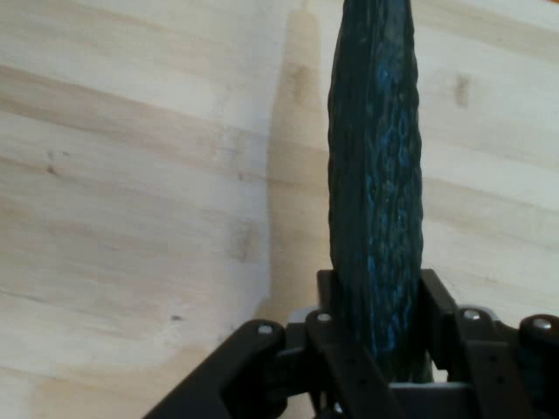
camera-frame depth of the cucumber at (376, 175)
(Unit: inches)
6.1 in
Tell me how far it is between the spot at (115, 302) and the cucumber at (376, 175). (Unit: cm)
16.4 cm
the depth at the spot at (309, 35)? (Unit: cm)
32.2 cm
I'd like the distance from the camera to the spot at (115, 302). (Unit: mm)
264 mm
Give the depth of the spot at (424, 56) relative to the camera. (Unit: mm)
331 mm
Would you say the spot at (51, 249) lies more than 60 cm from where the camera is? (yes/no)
no
